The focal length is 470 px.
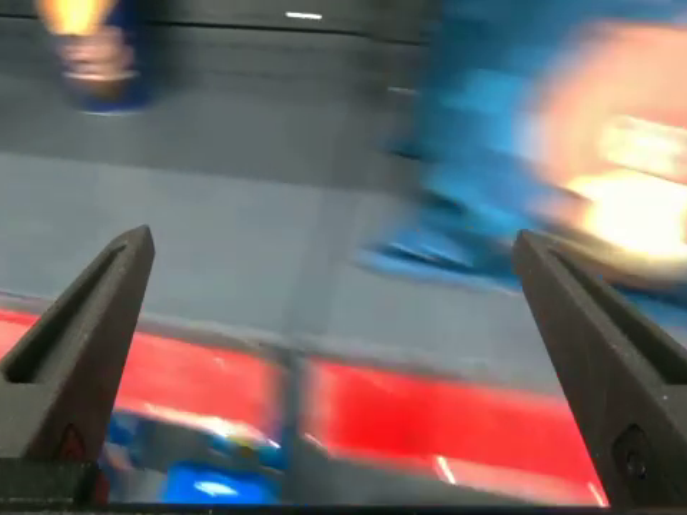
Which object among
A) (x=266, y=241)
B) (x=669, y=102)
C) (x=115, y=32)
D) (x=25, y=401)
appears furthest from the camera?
(x=115, y=32)

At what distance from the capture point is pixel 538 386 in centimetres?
21.8

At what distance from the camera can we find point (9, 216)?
27.3cm

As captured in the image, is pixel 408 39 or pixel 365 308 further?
pixel 408 39

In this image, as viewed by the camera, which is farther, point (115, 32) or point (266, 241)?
point (115, 32)

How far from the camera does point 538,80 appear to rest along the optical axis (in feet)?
0.716

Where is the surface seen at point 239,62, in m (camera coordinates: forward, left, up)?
(0.427, 0.097, 0.182)

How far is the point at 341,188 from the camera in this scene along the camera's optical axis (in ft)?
1.096

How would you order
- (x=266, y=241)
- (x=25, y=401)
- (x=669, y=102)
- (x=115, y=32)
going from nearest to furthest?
(x=25, y=401)
(x=669, y=102)
(x=266, y=241)
(x=115, y=32)

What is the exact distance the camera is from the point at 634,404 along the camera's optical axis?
0.267 feet

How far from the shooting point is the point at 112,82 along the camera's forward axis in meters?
0.375

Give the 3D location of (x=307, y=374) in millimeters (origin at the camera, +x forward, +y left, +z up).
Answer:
(224, 18, -56)

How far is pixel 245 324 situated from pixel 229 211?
0.102 metres

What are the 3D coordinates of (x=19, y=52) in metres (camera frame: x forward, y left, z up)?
(0.430, 0.319, 0.203)

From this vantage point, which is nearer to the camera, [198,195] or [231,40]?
[198,195]

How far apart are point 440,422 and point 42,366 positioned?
0.185 meters

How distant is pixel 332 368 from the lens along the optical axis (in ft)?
0.732

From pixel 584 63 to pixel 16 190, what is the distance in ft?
1.104

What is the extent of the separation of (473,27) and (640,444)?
20.3cm

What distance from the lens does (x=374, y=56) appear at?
1.353 feet

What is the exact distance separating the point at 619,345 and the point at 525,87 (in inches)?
6.52

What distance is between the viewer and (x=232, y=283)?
0.816ft

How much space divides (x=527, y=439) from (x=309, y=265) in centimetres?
13.8
